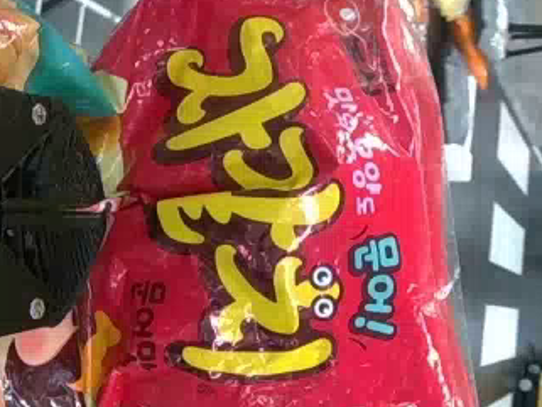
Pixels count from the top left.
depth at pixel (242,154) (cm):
18.5
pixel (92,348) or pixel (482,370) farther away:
pixel (482,370)
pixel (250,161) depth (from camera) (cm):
18.5
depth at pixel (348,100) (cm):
18.6
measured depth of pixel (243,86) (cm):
18.7
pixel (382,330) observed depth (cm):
18.4
